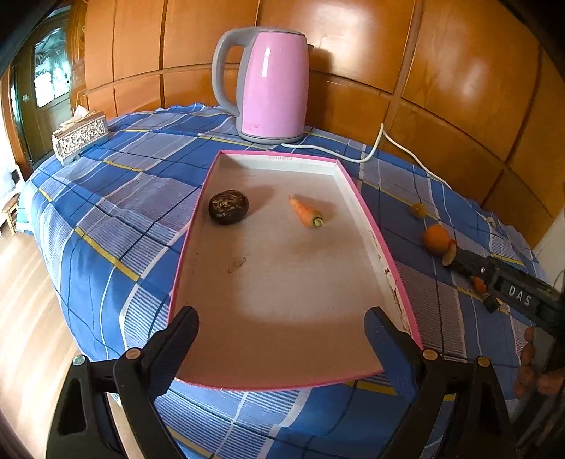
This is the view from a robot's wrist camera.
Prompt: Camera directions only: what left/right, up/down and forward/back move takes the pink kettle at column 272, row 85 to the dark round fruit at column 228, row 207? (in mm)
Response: left: 39, then down: 243, then back: 90

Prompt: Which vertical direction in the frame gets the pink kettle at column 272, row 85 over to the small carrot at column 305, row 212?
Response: down

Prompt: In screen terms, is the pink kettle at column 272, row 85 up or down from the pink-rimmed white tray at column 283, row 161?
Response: up

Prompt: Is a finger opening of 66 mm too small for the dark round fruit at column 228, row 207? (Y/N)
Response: N.

